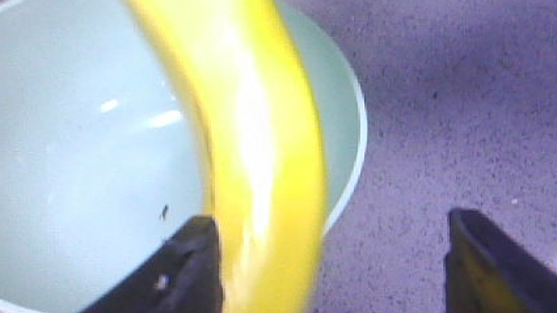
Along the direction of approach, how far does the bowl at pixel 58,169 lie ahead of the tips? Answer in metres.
about 0.213 metres

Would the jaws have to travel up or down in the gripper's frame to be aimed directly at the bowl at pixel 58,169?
down

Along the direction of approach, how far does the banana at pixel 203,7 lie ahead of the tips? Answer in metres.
about 0.062 metres

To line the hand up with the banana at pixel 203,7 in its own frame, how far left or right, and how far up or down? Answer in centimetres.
left 3.1 centimetres, then up 3.8 centimetres

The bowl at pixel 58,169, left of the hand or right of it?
left

